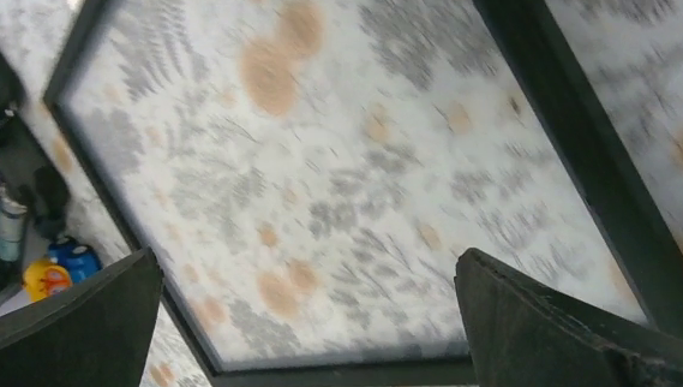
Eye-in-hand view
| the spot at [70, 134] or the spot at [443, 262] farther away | spot at [70, 134] |
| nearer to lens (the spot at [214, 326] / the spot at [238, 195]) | spot at [238, 195] |
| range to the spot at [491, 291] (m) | 0.121 |
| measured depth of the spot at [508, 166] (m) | 0.234 |
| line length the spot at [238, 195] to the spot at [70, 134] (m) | 0.236 |
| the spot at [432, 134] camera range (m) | 0.251 |
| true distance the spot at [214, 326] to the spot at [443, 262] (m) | 0.286 |
